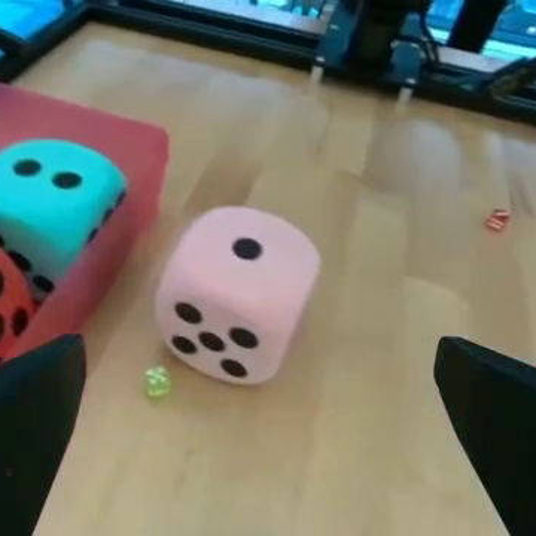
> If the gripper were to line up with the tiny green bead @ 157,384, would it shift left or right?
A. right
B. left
B
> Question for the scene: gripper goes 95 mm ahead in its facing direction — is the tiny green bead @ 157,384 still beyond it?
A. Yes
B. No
A
